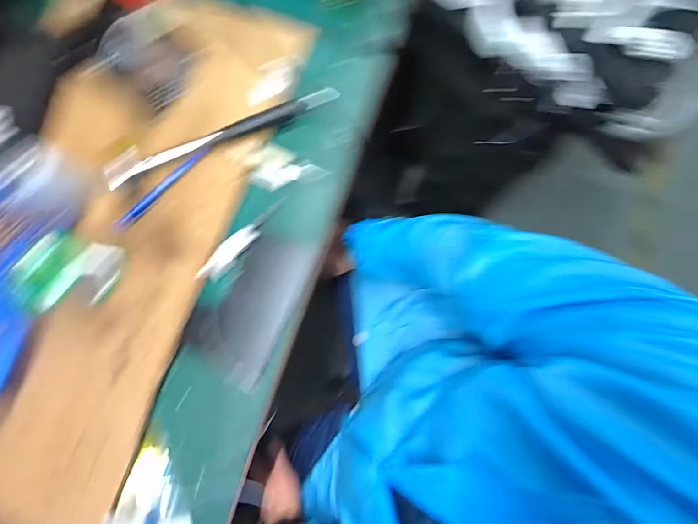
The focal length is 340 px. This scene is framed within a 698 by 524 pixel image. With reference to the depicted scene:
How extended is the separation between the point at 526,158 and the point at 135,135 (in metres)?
0.972

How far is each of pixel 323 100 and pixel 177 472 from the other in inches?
20.49

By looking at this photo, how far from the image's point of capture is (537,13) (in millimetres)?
541

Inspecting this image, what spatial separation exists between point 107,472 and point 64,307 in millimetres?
213

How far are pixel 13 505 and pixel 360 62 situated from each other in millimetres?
718

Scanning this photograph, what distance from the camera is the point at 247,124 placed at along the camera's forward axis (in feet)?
1.501

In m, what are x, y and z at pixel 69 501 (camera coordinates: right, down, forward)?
(-0.343, 0.295, 0.419)

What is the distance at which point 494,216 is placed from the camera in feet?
4.061

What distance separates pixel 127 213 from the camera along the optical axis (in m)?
0.446

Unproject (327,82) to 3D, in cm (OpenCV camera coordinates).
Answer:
(-3.0, -25.0, 47.5)

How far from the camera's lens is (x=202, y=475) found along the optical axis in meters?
0.428

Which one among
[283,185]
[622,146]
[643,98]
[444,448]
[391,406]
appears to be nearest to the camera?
[444,448]

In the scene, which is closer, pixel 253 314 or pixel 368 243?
pixel 253 314

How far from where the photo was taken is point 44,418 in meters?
0.428

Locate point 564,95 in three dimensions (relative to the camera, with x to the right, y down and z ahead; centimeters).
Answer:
(35.7, -27.7, 56.7)

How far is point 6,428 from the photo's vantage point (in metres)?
0.427

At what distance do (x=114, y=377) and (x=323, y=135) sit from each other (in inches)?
16.35

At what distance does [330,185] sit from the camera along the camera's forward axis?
0.473 metres

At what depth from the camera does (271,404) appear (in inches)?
17.28

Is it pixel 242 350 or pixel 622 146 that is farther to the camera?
pixel 622 146

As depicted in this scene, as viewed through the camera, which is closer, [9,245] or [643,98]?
[9,245]

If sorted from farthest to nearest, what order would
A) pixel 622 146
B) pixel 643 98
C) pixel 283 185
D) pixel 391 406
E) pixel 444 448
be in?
1. pixel 622 146
2. pixel 643 98
3. pixel 283 185
4. pixel 391 406
5. pixel 444 448

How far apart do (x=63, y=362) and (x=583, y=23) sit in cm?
84.5
